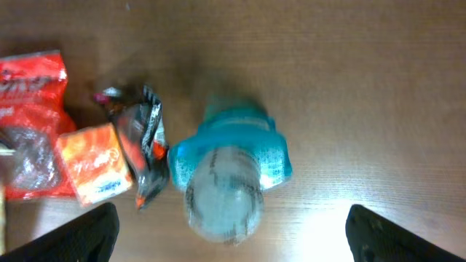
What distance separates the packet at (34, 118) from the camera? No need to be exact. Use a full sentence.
The photo places the packet at (34, 118) at a depth of 23 centimetres.

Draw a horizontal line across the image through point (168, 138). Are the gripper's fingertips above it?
No.

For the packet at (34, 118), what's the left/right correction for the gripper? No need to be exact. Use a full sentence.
The lateral offset of the packet at (34, 118) from the gripper fingertips is 20 centimetres left.

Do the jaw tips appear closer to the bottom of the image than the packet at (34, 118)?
Yes.

